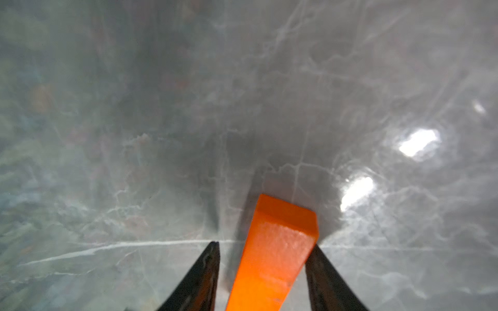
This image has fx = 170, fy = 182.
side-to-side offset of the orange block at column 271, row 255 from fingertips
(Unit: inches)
Right: 0.3 inches

